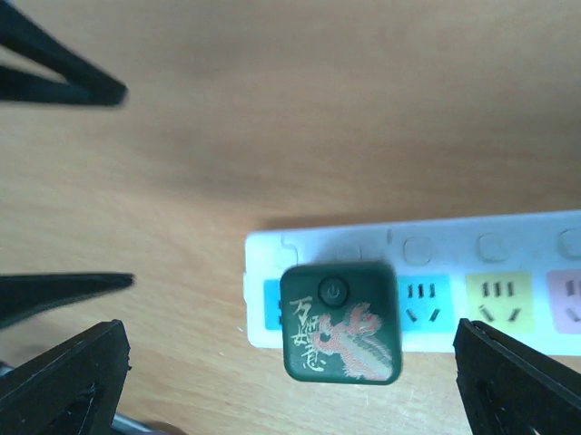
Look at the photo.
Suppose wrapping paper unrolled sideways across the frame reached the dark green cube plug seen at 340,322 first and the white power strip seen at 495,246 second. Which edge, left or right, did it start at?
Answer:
Left.
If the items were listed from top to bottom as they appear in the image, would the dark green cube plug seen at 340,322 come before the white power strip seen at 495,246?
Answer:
No.
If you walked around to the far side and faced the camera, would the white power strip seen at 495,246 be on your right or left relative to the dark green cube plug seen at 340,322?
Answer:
Left.
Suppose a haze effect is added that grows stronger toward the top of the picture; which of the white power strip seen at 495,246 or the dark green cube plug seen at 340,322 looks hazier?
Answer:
The white power strip.
